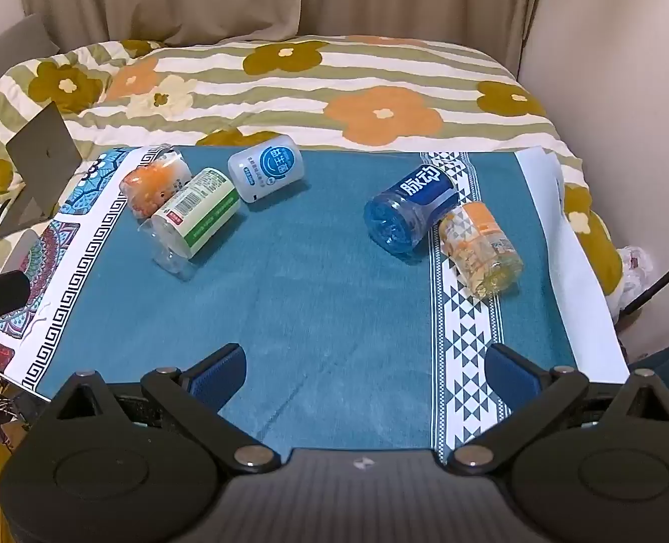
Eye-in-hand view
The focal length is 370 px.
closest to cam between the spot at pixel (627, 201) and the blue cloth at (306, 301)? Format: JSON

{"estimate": "blue cloth at (306, 301)"}

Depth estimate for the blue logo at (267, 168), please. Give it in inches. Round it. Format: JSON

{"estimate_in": 15}

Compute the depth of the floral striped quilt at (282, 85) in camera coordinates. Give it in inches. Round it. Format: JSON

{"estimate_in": 36}

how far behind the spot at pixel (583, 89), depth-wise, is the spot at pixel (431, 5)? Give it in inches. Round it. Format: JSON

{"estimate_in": 13}

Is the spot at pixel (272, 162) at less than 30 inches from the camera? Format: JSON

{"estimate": true}

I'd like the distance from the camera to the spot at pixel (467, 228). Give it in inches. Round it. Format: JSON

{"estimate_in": 13}

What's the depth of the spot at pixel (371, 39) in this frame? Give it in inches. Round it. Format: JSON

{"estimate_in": 44}

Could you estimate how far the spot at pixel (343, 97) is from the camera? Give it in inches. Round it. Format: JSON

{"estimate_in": 34}

